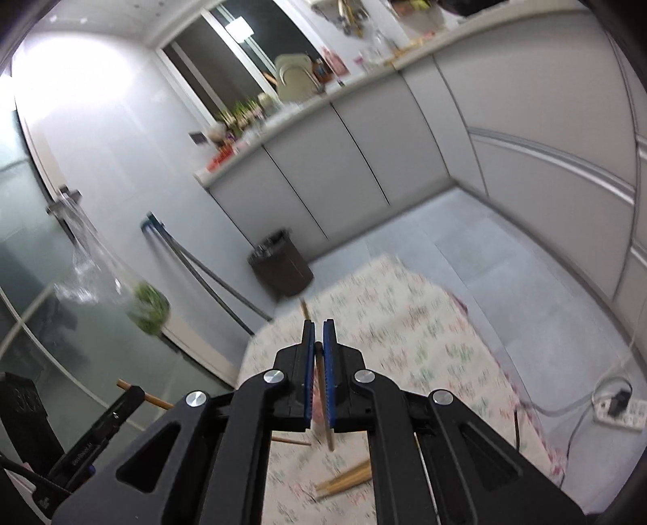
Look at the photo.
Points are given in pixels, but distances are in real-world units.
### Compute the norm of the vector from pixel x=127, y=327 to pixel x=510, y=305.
roughly 107.5 cm

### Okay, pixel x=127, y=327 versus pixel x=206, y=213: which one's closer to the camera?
pixel x=127, y=327

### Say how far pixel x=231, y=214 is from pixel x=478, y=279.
roughly 126.9 cm

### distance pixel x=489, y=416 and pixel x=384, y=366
roughly 23.3 cm

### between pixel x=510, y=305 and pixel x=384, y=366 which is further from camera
pixel x=510, y=305

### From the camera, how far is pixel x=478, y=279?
roughly 75.3 cm

